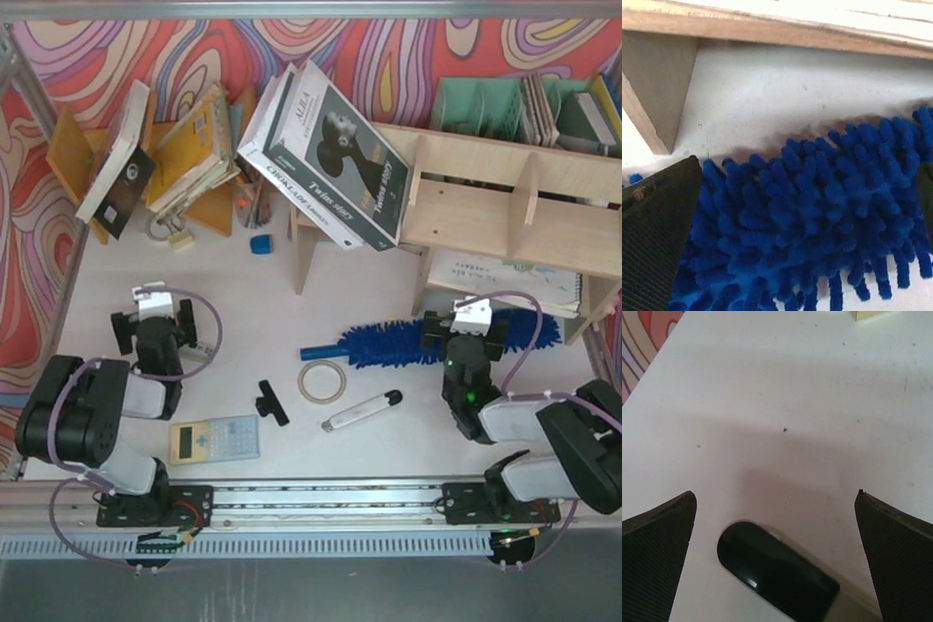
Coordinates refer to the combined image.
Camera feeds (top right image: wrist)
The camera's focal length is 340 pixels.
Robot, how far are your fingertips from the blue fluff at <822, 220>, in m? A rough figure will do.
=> approx. 0.04 metres
